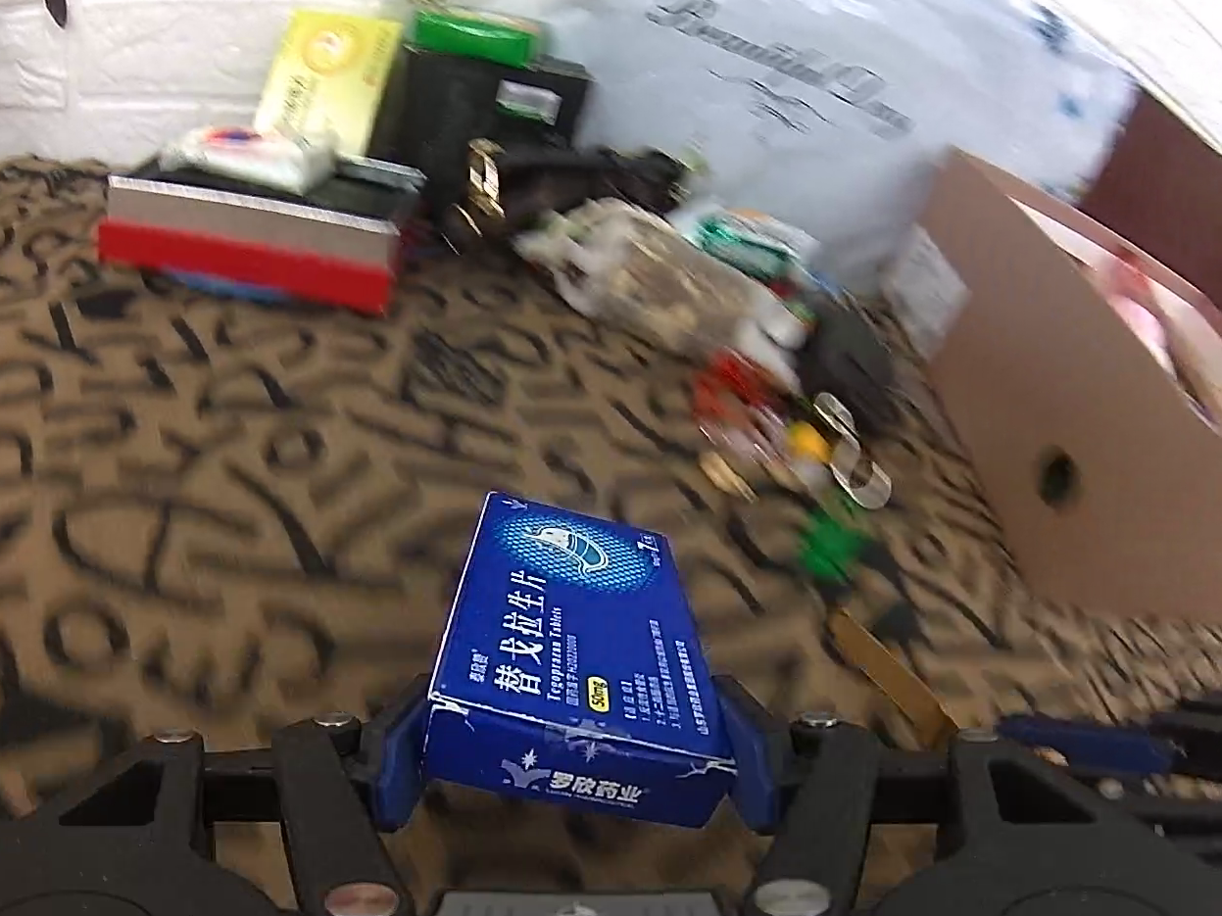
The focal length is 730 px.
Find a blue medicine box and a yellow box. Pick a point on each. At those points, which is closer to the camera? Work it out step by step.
Blue medicine box: at (571, 682), depth ≈ 12.9 cm
Yellow box: at (331, 68), depth ≈ 33.0 cm
Compare the depths: 12.9 < 33.0
Closer to the camera: blue medicine box
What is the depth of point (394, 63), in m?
0.334
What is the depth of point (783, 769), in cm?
10.0
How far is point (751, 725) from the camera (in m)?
0.116
